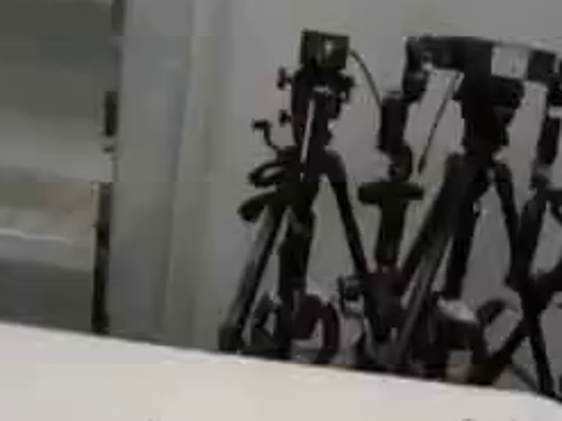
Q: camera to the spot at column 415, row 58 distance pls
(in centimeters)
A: 111
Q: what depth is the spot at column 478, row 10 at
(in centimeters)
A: 153
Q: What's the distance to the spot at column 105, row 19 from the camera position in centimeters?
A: 137
